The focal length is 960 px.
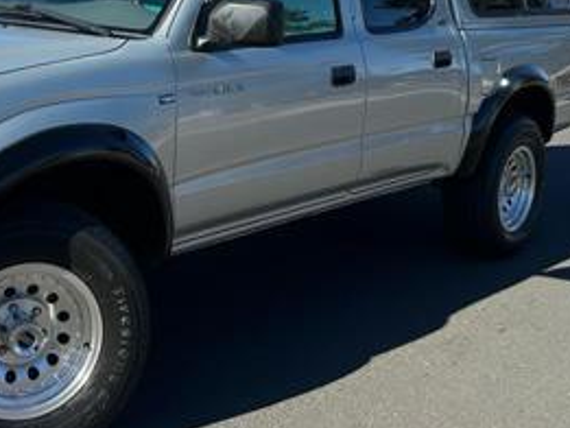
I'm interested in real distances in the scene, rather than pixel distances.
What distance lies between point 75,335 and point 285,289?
6.26 feet

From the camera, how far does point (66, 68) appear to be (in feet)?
10.1

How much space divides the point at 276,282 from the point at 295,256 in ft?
1.66

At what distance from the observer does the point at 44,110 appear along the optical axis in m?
2.95

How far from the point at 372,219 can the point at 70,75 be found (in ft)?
12.2

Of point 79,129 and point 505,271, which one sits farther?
point 505,271

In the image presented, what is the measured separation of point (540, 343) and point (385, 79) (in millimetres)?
1383

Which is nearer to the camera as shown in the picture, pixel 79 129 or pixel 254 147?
pixel 79 129

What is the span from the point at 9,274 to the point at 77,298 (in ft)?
0.94

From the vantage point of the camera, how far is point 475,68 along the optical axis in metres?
5.26

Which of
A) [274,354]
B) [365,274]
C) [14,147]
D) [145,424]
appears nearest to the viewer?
[14,147]

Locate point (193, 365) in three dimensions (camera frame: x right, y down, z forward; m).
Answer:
(-0.38, 0.62, 4.01)

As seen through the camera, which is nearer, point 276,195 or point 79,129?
point 79,129

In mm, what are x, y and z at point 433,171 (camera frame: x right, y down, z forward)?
(763, -233, 5209)

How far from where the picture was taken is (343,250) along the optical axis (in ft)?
19.0

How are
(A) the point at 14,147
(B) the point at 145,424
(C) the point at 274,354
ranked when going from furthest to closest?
(C) the point at 274,354 → (B) the point at 145,424 → (A) the point at 14,147

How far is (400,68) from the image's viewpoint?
4.61m

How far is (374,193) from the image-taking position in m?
4.79

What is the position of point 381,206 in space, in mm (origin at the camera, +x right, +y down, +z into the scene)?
(649, -64, 6857)

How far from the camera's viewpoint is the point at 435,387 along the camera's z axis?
410cm

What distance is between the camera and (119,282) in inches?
126

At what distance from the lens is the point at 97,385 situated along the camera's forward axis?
10.6 feet

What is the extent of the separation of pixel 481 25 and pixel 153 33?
2478 millimetres
